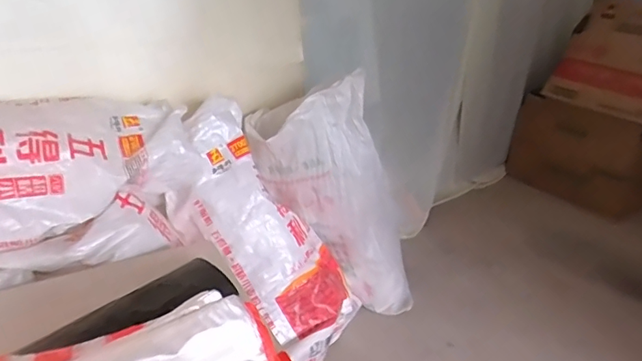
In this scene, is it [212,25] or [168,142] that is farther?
[212,25]

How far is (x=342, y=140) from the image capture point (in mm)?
1209

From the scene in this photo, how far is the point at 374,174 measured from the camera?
4.180 ft

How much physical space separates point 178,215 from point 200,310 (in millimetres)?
670

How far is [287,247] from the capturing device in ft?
3.811

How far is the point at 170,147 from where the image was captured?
1.017m

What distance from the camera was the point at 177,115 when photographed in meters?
1.074

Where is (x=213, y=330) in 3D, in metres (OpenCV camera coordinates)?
(-0.123, 0.171, 0.541)

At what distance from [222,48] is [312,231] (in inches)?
23.42

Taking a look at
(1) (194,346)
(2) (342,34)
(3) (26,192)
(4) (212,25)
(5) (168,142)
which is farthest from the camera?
(2) (342,34)

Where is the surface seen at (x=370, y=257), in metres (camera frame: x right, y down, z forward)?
(0.144, 0.226, 1.385)

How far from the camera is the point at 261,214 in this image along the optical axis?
3.769ft

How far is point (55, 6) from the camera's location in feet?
4.123

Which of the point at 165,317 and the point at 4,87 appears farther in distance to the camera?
the point at 4,87

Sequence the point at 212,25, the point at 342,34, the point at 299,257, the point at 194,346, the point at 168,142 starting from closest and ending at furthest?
the point at 194,346 → the point at 168,142 → the point at 299,257 → the point at 212,25 → the point at 342,34

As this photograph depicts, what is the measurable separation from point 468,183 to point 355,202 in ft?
3.974

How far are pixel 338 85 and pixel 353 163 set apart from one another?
20.7 centimetres

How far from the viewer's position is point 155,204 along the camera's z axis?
1.207m

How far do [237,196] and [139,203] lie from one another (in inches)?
8.92

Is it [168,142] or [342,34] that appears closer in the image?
[168,142]

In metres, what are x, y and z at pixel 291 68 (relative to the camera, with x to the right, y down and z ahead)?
(-0.090, -0.340, 1.436)

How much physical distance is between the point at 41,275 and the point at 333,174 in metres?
0.696

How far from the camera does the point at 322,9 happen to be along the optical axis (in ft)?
4.950
